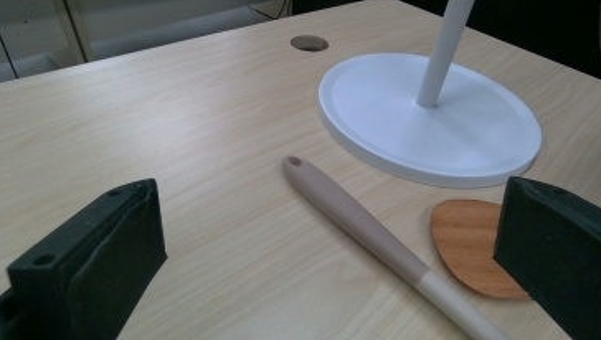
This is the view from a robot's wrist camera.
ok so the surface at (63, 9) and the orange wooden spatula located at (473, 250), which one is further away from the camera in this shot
The surface at (63, 9)
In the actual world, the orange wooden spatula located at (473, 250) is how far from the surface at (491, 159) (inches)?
About 3.8 inches
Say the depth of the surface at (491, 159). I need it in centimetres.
About 29.3 centimetres
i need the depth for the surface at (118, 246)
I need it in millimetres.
About 70 millimetres
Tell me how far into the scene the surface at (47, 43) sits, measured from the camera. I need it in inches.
About 45.7 inches
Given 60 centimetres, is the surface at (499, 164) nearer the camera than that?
Yes
